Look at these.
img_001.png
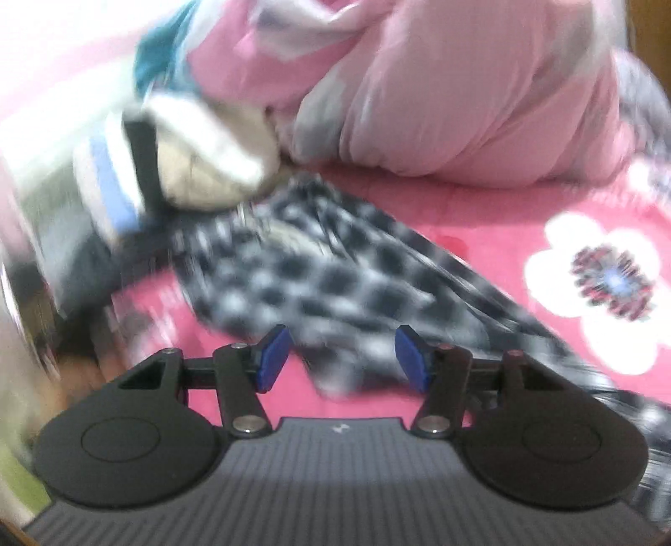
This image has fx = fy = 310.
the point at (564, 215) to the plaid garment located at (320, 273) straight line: 36cm
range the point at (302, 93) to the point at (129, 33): 87cm
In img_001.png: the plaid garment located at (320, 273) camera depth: 35cm
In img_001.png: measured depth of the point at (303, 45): 30cm
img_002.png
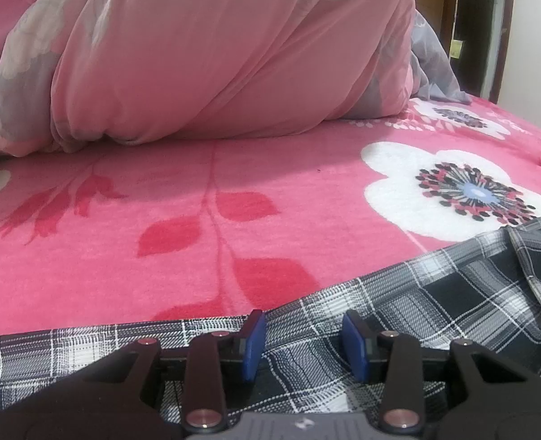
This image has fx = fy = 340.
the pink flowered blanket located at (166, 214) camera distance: 25cm
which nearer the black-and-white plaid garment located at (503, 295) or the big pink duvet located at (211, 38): the black-and-white plaid garment
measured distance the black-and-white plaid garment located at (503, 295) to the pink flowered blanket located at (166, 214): 23cm
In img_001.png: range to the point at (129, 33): 63cm
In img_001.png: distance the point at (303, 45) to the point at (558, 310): 41cm
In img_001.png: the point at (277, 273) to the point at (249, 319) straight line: 6cm
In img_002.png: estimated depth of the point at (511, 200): 28cm
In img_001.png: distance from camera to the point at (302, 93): 37cm
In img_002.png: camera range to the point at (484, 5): 225cm
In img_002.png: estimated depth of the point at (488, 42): 238cm
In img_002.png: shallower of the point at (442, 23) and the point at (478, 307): the point at (478, 307)
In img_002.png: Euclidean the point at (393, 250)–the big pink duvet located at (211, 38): 21cm
